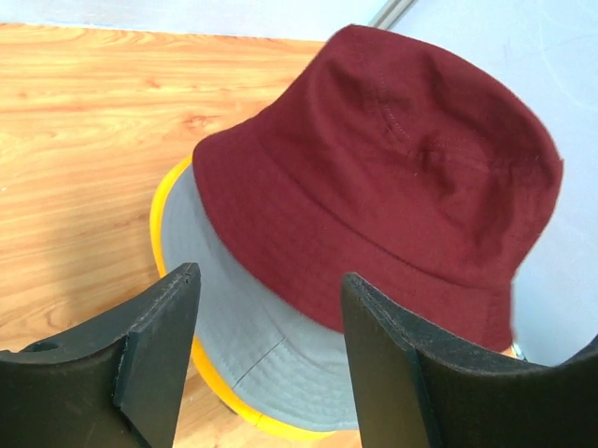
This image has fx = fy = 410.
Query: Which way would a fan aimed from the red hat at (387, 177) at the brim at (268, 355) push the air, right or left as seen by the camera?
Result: left
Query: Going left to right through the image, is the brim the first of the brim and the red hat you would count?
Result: yes
